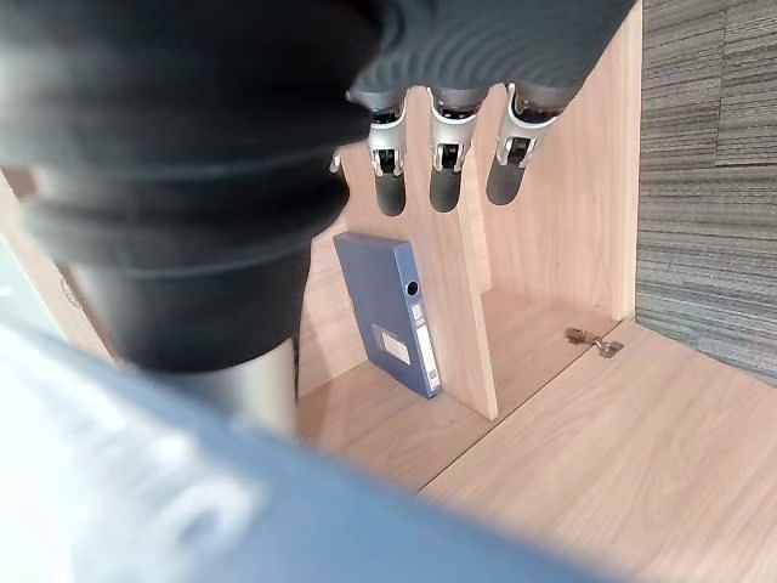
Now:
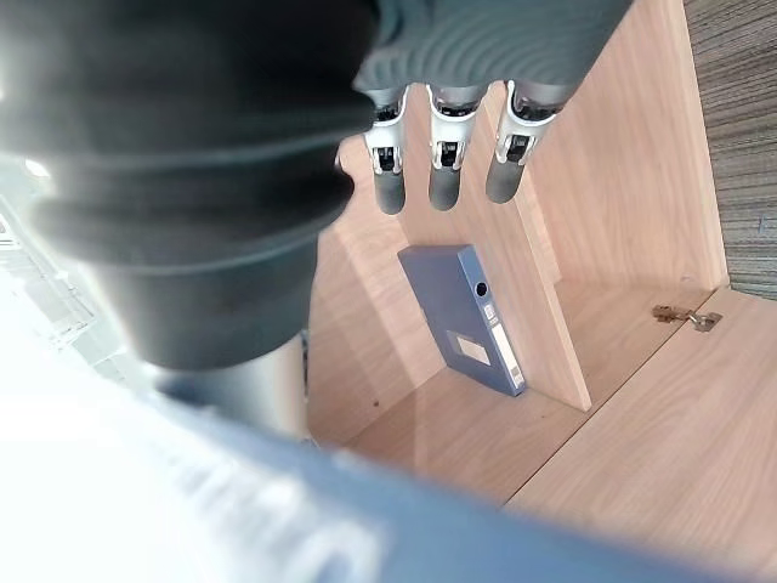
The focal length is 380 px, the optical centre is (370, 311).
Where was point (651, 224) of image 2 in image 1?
[577, 251]
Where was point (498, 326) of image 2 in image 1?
[423, 327]
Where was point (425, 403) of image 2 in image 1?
[339, 396]
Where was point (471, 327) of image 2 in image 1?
[397, 324]
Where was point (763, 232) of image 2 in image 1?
[669, 275]
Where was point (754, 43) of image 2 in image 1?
[695, 100]
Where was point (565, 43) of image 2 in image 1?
on the gripper
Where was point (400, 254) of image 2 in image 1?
[335, 238]
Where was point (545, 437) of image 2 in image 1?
[450, 442]
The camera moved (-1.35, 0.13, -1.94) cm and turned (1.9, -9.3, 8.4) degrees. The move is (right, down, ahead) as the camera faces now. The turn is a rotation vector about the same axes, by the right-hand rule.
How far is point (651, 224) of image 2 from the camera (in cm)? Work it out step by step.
In image 1: (577, 251)
Lens distortion: small
Without the rotation = (577, 251) rotated by (-1.9, 9.3, -8.4) degrees = (652, 221)
Disparity in y = 221 - 224 = -3 px, too small to triangulate
Depth: about 50.2 cm
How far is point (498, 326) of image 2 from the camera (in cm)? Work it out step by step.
In image 1: (423, 327)
Lens distortion: small
Without the rotation = (423, 327) rotated by (-1.9, 9.3, -8.4) degrees = (491, 328)
Disparity in x = 491 - 498 = -7 px, too small to triangulate
Depth: about 44.4 cm
